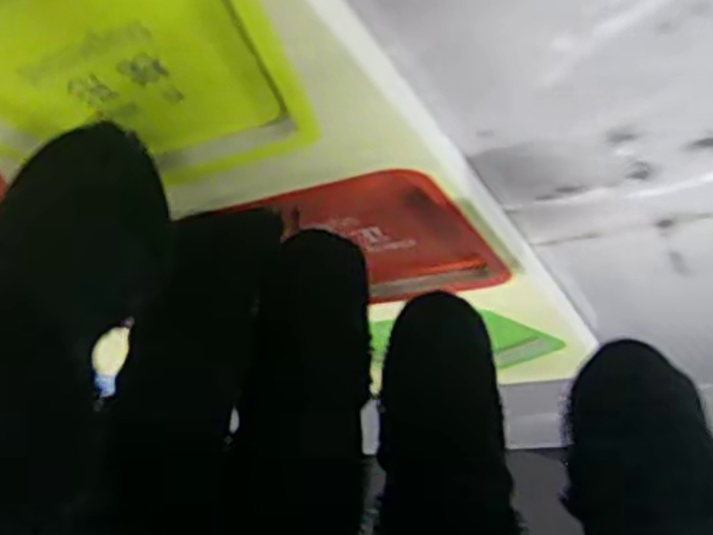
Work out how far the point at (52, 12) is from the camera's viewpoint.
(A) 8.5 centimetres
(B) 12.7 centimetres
(A)
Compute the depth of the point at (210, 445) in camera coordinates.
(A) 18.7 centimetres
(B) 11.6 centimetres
(B)
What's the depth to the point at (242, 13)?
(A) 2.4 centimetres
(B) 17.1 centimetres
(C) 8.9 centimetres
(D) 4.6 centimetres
(C)
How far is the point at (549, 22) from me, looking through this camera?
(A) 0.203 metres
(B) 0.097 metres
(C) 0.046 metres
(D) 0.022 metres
(B)
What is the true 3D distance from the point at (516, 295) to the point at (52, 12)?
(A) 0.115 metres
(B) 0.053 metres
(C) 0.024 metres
(A)
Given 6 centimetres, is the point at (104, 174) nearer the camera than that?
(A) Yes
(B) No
(B)
